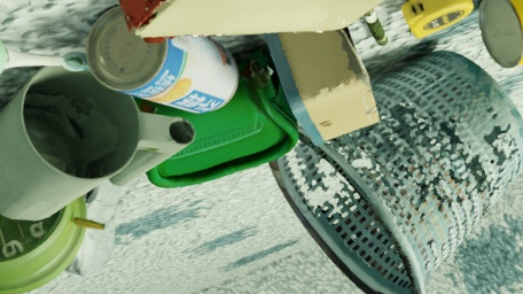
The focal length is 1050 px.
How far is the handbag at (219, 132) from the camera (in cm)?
82.5
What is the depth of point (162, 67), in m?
0.660
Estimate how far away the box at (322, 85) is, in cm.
77.2
